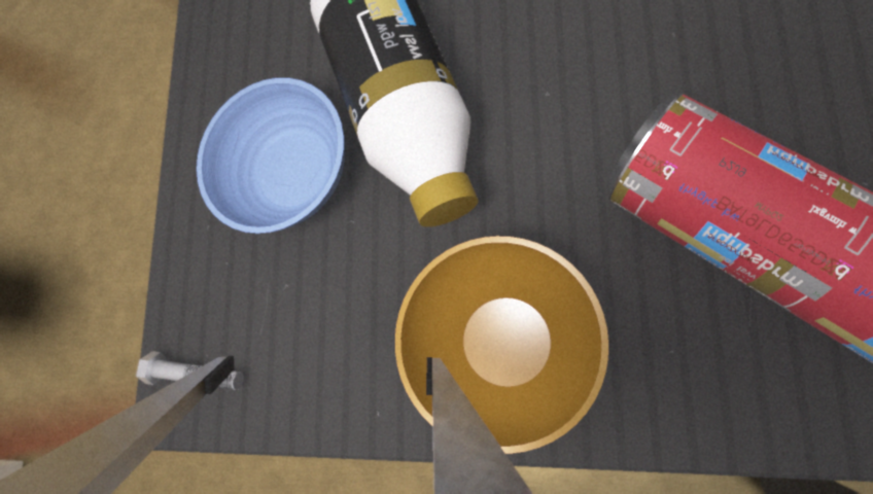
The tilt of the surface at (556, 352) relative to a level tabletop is 47 deg.
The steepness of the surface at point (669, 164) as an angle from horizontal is 23 deg.
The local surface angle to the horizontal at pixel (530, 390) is 47 deg.
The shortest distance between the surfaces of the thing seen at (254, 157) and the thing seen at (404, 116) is 0.6 cm.
